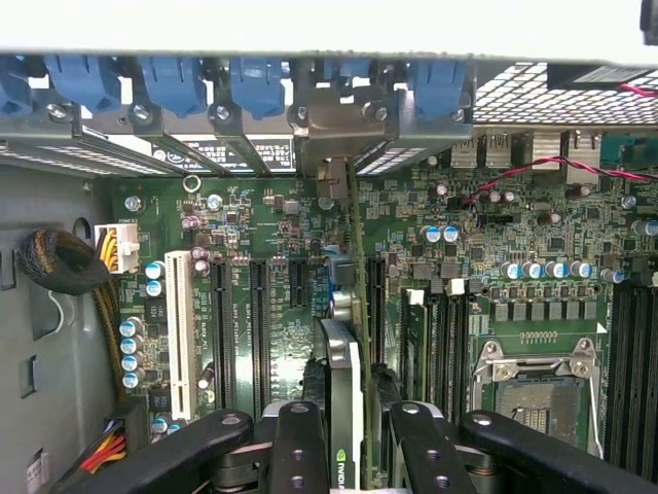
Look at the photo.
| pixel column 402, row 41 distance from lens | 65 mm |
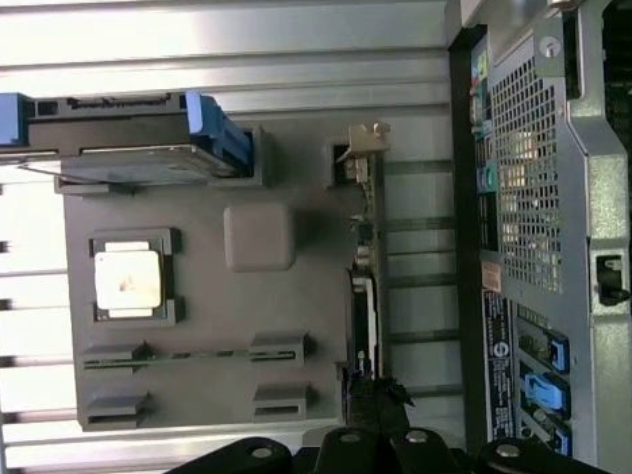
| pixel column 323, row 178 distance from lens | 367 mm |
